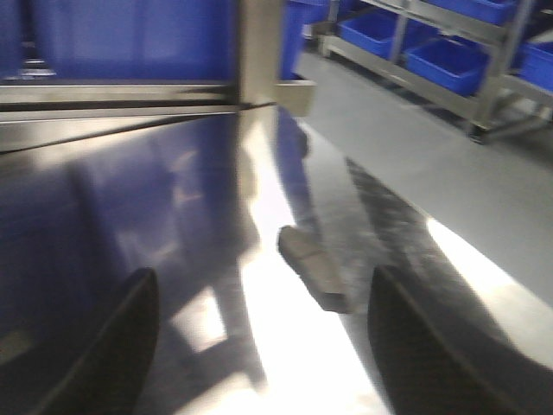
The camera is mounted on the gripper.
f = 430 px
| the spot at pixel (214, 233) observed depth | 44.7 centimetres |
| the spot at pixel (193, 163) observed depth | 55.6 centimetres |
| the spot at pixel (89, 128) vs the spot at pixel (356, 199) farther | the spot at pixel (89, 128) |
| nearest pick (the spot at pixel (435, 91), the spot at pixel (251, 284)) | the spot at pixel (251, 284) |
| the spot at pixel (29, 249) depth value | 41.2 centimetres |
